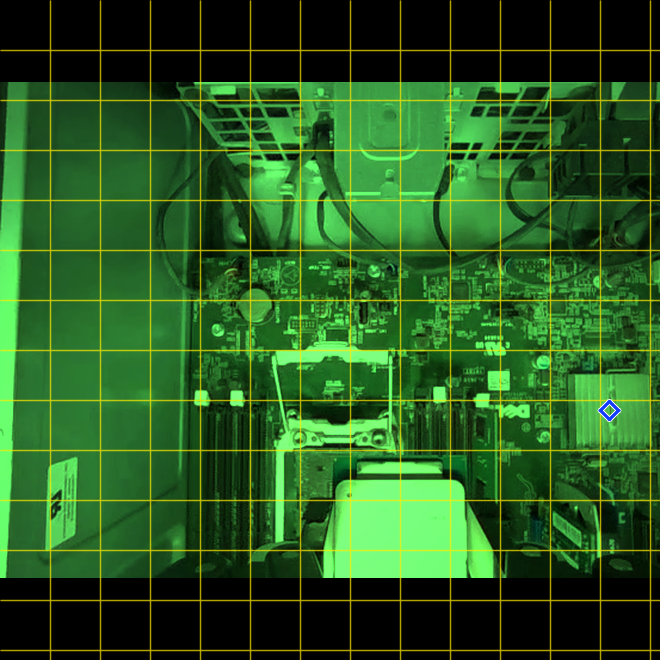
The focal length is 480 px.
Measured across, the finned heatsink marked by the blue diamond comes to 0.05 m.
